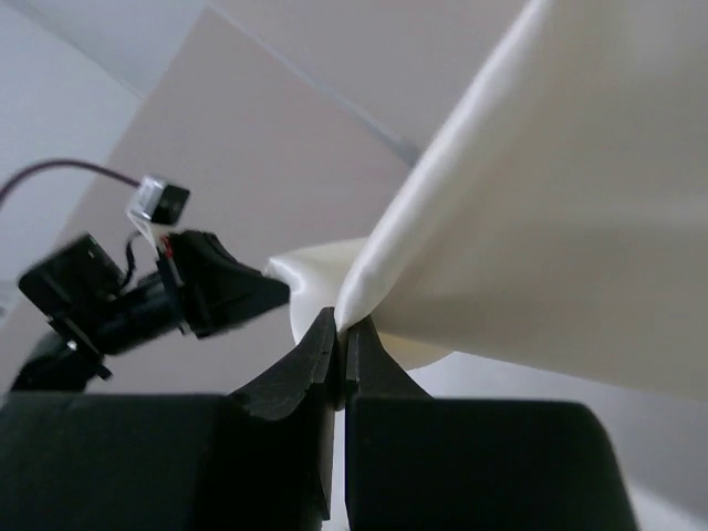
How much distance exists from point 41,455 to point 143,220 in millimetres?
412

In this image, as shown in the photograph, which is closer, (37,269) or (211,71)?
(37,269)

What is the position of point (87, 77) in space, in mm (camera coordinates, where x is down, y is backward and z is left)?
(-394, -918, 590)

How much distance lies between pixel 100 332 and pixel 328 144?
0.562m

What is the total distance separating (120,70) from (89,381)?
80.4 cm

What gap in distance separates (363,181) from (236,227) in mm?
272

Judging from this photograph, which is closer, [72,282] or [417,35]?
[72,282]

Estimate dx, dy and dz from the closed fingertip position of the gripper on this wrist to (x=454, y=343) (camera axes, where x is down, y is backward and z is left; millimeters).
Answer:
(12, -17, -40)

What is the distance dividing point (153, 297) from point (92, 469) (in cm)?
41.1

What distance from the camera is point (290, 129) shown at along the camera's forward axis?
2.660 ft

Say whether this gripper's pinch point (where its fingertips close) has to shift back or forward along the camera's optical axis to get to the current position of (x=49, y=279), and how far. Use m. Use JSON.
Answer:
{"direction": "forward", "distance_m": 0.232}

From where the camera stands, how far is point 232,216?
79.1cm

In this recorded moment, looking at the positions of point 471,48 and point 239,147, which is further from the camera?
point 239,147

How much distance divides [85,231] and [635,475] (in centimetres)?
79.8

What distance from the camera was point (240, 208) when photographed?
2.608ft

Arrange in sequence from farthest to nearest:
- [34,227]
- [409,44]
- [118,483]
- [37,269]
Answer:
[34,227]
[409,44]
[37,269]
[118,483]

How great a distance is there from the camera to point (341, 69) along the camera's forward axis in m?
0.686

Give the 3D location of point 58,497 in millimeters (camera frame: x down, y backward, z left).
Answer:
(16, -29, 21)

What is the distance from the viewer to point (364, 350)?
0.338 ft

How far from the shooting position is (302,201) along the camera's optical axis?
84.5 centimetres

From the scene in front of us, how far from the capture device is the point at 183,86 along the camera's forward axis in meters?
0.720

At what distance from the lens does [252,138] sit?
784 mm

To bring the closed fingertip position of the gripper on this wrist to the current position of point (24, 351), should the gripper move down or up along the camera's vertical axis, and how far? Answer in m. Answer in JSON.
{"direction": "down", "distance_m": 0.107}

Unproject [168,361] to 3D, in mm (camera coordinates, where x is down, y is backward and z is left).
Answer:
(180, -785, 355)

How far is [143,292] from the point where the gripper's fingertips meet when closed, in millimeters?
325

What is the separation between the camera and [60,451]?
31 millimetres

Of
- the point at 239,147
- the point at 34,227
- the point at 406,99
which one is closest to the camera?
the point at 406,99
